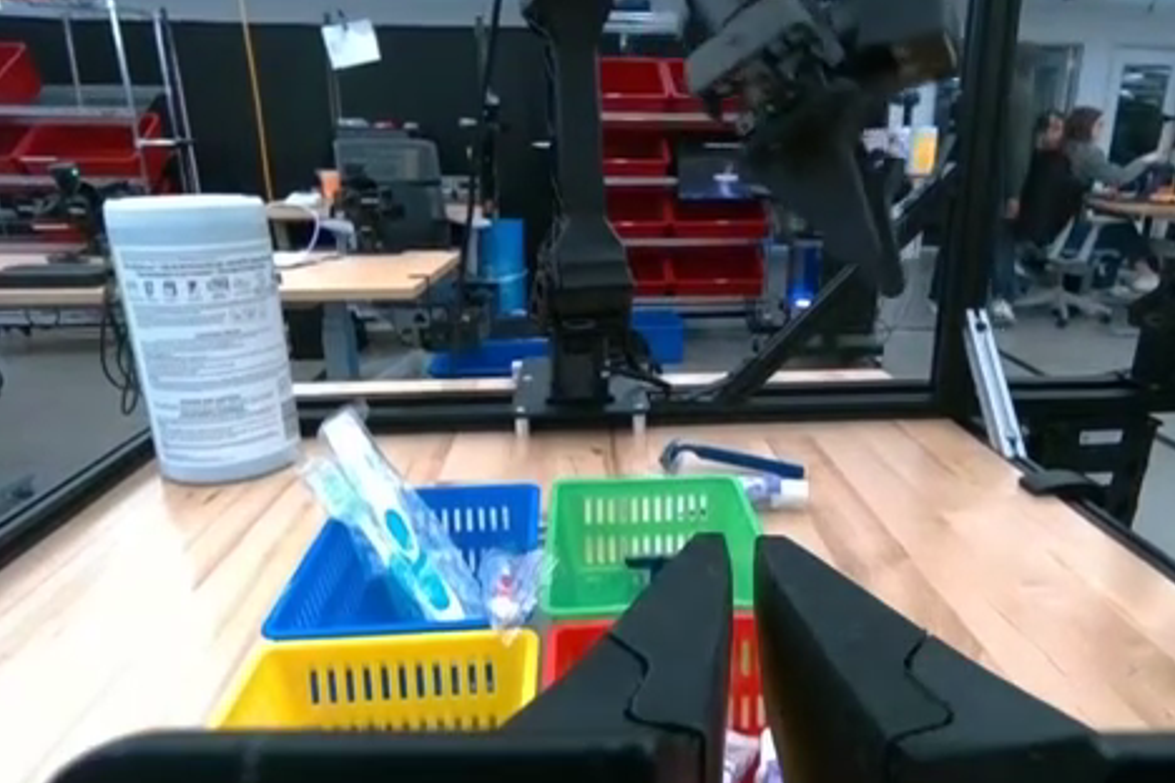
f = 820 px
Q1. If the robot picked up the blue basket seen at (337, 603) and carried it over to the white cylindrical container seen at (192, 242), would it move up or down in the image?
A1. Up.

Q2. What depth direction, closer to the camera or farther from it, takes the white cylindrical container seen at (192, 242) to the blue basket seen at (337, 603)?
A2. Closer.

